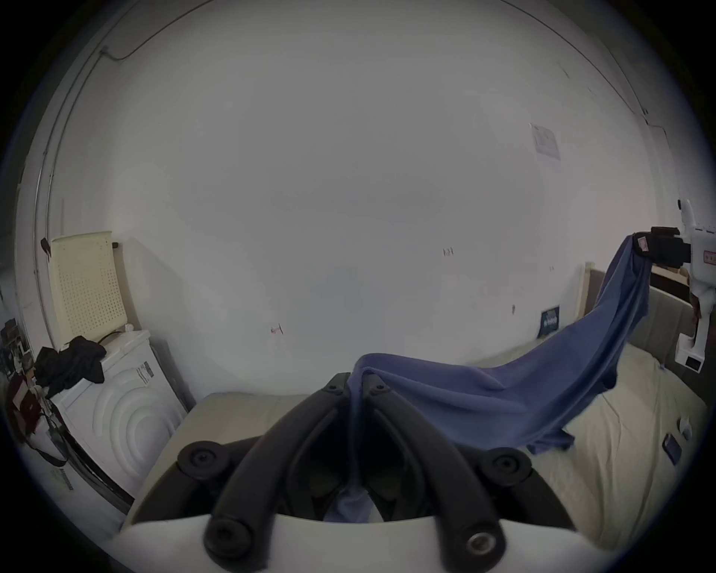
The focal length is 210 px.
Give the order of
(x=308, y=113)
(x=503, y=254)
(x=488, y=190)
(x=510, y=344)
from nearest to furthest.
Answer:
(x=308, y=113), (x=488, y=190), (x=503, y=254), (x=510, y=344)

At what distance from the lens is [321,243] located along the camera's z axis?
66.2 centimetres

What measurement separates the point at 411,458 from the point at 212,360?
99.2cm

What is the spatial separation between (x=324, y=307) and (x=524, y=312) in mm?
890

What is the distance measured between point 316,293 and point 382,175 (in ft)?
1.458

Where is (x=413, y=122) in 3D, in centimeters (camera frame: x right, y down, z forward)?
(19.1, -57.2, 57.3)

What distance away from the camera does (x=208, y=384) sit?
77.7cm

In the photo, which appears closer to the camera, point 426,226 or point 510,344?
point 426,226

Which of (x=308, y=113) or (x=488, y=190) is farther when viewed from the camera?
(x=488, y=190)

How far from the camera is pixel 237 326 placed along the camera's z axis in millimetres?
713

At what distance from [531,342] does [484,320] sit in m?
0.358

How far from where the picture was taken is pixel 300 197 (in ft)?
2.041

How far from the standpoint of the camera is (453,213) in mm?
660

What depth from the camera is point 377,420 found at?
75 mm

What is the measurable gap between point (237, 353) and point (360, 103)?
104.5 centimetres

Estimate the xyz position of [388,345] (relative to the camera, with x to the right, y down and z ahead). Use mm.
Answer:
(111, 216, 760)

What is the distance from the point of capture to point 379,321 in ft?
2.412

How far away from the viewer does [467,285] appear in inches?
28.55

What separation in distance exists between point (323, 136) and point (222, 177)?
380 mm

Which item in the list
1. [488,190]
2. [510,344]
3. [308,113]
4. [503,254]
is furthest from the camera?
[510,344]

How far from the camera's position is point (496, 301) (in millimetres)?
752

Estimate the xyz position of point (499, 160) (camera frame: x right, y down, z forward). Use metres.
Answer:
(0.555, -0.501, 0.614)

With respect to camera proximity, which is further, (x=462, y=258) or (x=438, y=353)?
(x=438, y=353)
